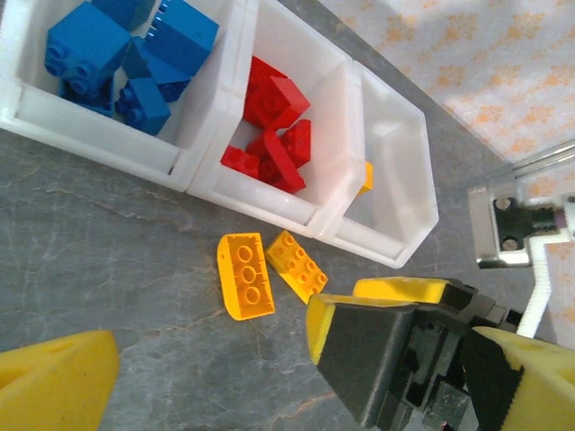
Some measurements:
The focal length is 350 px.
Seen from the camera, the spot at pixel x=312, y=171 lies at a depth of 330 mm.
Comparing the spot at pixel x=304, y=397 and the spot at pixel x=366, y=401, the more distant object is the spot at pixel x=304, y=397.
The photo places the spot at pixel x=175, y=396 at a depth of 231 mm.
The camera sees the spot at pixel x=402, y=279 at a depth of 241 mm.
